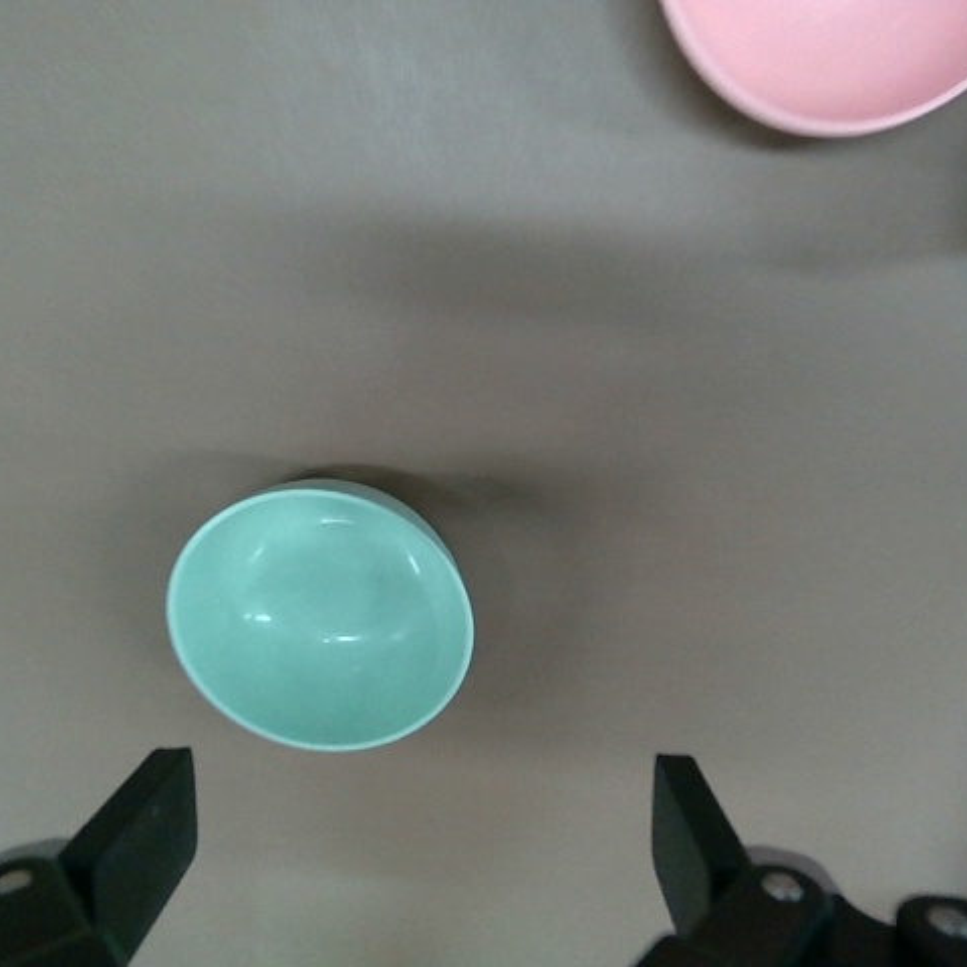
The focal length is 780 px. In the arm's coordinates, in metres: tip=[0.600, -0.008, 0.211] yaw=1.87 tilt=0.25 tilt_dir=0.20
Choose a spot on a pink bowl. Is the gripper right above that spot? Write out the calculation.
Pink bowl: at (829, 69)
Spot straight below the gripper: (466, 447)
Offset right in the picture ~ 0.138 m
Offset up in the picture ~ 0.154 m
Picture right, in the arm's axes = (cos(yaw), sin(yaw)) = (cos(1.87), sin(1.87)) = (-0.295, 0.956)
Picture up, in the arm's axes = (-sin(yaw), cos(yaw)) = (-0.956, -0.295)
Move = offset right * picture right + offset up * picture up = 0.138 * (-0.295, 0.956) + 0.154 * (-0.956, -0.295) = (-0.188, 0.086) m
Target = tip + move = (0.600, -0.008) + (-0.188, 0.086) = (0.412, 0.078) m
Length of the move = sqrt((-0.188)**2 + 0.086**2) = 0.207 m
Lined up (within 0.02 m)? 0.207 >= 0.02, so no
